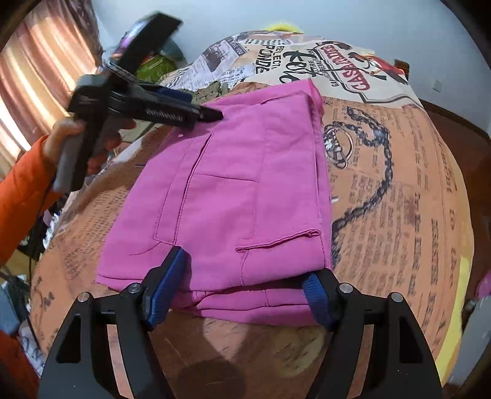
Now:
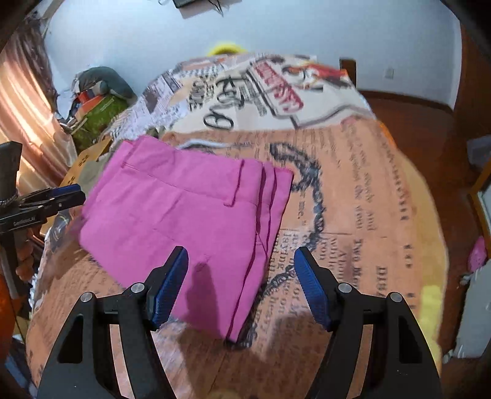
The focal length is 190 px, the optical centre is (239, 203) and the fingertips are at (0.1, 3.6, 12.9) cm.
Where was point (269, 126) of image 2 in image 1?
[341, 96]
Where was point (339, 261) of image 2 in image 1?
[405, 206]
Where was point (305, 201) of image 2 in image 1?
[377, 155]
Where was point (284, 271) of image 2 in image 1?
[362, 206]
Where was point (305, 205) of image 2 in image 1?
[378, 158]
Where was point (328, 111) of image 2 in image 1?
[392, 96]
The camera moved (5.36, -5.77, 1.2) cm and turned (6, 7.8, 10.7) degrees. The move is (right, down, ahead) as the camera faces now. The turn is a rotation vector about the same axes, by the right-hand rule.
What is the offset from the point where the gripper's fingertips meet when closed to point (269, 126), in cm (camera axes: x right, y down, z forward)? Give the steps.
Same point in image 1: (341, 96)
Lens distortion: too large to triangulate
Depth ~ 26.1 cm
Right of the camera ~ 4.4 cm
Down from the camera ~ -11.2 cm
Offset = (right, down, depth) - fingertips = (4.4, -11.2, 26.1) - (0.1, 3.6, 12.9) = (4.3, -14.8, 13.2) cm
Between the fingers? no
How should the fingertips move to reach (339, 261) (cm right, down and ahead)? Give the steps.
Same point in image 1: (405, 206)
Lens distortion: too large to triangulate
Depth ~ 13.4 cm
Right of the camera ~ 8.2 cm
Down from the camera ~ 4.7 cm
Offset = (right, down, depth) - fingertips = (8.2, 4.7, 13.4) - (0.1, 3.6, 12.9) = (8.1, 1.1, 0.5) cm
Between the fingers? no
